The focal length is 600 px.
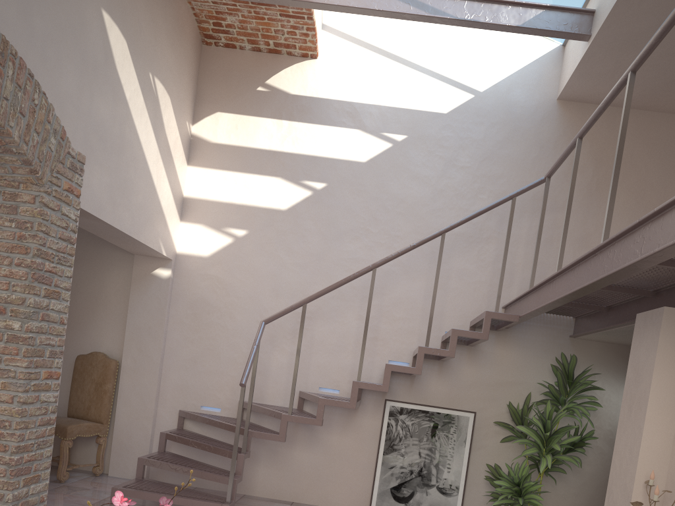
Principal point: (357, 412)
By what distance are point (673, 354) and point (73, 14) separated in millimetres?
4245

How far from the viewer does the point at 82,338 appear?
6.09m

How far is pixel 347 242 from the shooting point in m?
5.91

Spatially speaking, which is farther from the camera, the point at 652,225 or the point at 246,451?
the point at 246,451

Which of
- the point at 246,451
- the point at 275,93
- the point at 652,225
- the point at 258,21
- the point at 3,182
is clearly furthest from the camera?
the point at 275,93

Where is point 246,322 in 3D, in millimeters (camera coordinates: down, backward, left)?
(-905, -6002, 1120)

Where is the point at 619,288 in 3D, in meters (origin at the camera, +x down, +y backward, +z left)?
(-0.85, -4.10, -1.80)

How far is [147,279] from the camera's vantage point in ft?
19.5

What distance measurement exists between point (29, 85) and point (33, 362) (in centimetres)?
162

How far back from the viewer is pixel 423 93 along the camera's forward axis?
19.0 ft

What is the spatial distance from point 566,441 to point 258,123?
4223 millimetres

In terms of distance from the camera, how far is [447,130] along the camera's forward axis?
19.1ft

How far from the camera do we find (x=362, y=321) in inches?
234

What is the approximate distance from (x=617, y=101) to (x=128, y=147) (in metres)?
4.43

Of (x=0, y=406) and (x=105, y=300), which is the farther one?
(x=105, y=300)

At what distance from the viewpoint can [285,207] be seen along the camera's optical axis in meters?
5.93

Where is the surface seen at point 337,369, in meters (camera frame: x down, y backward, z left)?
(-0.43, -5.99, 0.21)

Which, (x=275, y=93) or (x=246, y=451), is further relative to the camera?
(x=275, y=93)

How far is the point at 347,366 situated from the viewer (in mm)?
5977

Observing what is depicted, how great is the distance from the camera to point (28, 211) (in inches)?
145

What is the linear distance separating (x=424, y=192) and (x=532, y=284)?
1.66 meters

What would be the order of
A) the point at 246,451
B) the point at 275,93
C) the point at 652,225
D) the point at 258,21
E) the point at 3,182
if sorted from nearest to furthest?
the point at 652,225, the point at 3,182, the point at 246,451, the point at 258,21, the point at 275,93

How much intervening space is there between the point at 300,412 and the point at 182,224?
2262 millimetres
